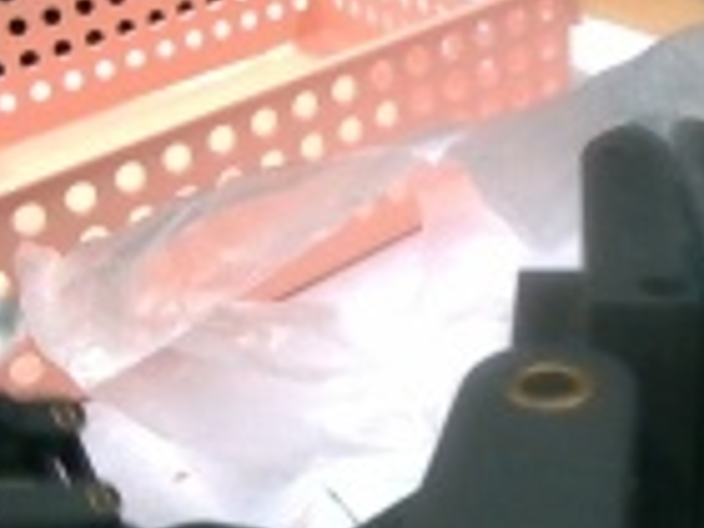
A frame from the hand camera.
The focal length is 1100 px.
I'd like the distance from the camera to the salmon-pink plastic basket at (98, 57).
53.5 cm from the camera.
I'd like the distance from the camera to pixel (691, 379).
7.8 cm from the camera.
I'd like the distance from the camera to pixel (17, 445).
26.0 cm from the camera.
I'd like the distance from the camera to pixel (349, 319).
37.7 cm from the camera.
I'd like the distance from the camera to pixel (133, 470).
33.9 cm from the camera.
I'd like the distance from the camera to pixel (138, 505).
32.7 cm from the camera.
